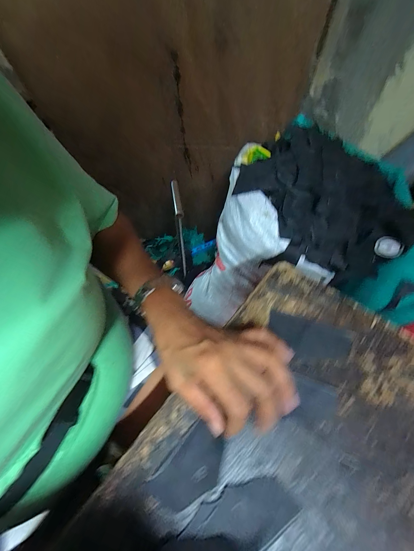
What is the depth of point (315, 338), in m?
0.255
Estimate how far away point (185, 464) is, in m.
0.204
